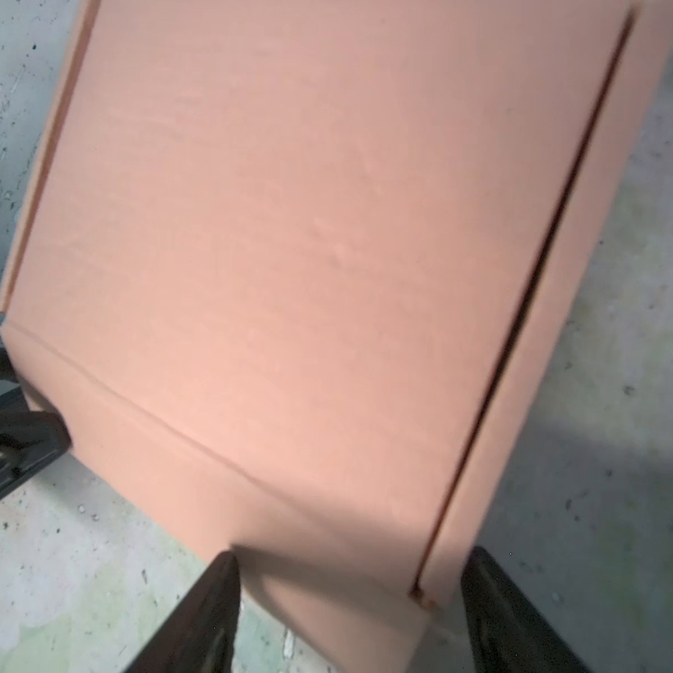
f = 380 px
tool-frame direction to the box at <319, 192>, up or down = Up.
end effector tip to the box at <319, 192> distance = 8.3cm.
